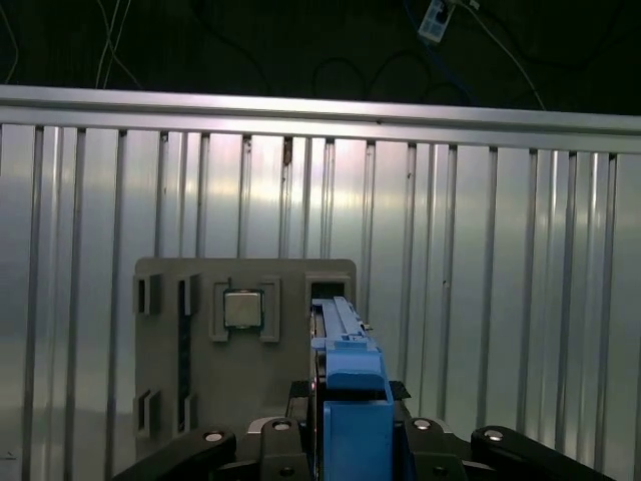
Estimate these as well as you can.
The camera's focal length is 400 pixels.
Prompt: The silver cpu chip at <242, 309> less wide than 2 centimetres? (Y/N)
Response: N

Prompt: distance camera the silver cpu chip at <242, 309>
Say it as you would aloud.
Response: thirty-six centimetres

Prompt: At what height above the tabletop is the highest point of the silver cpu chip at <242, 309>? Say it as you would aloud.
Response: two centimetres

